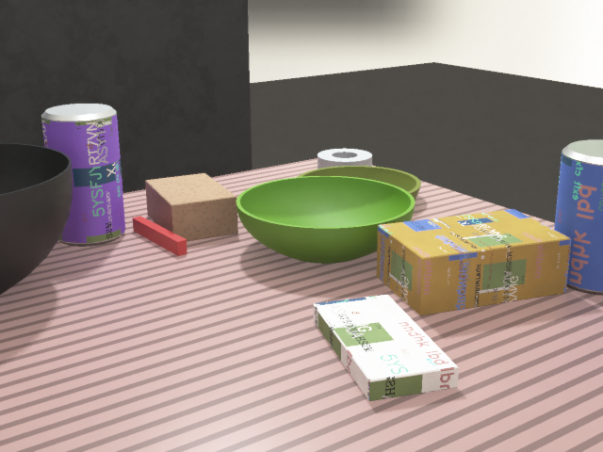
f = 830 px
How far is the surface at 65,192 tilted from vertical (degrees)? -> 5
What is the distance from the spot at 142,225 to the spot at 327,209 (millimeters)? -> 178
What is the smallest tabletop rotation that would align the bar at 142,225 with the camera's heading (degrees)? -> 38
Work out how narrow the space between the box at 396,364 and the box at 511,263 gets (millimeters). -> 19
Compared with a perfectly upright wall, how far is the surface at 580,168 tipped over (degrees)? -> 0
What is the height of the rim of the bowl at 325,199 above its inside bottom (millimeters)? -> 44
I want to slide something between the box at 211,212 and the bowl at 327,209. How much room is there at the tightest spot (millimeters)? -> 13
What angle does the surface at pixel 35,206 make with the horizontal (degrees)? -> 86
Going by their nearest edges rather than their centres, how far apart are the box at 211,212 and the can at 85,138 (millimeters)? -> 32
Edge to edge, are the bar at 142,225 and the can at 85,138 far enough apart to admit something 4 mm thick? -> yes
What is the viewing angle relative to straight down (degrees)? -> 71
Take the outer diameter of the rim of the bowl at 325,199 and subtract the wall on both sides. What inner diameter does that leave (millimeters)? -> 152
